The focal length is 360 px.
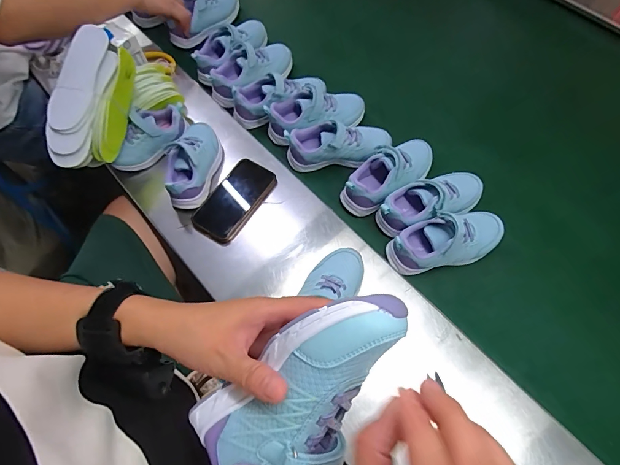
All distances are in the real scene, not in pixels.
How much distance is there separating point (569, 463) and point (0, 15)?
100.4cm

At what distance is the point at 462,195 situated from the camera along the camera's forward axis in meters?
0.593

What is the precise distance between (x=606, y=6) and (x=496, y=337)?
894 mm

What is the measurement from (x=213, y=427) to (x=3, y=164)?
123.3cm

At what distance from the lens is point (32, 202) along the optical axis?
3.982ft

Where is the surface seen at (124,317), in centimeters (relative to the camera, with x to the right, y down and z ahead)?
(-14.1, 6.5, 27.2)

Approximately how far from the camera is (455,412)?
165mm

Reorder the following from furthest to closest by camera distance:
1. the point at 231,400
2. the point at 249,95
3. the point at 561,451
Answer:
1. the point at 249,95
2. the point at 561,451
3. the point at 231,400

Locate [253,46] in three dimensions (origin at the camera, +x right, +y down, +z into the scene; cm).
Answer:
(-12.0, -39.4, 75.8)

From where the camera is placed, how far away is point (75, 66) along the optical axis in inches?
21.54

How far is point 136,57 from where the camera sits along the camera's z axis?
2.252 feet

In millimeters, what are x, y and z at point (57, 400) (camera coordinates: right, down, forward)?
(-164, 109, 232)

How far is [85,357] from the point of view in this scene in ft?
0.952

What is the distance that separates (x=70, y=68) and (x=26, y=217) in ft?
3.553

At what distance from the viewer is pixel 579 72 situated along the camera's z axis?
2.283ft

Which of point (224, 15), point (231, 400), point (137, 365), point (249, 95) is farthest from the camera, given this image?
point (224, 15)

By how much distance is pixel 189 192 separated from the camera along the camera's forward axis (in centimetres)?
58.5

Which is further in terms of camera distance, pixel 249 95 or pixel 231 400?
pixel 249 95

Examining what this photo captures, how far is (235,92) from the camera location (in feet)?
2.193

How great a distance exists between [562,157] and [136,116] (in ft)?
2.621

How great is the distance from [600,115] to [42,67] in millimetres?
1147

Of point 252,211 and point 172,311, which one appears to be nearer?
point 172,311

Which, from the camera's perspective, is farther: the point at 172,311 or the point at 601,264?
the point at 601,264
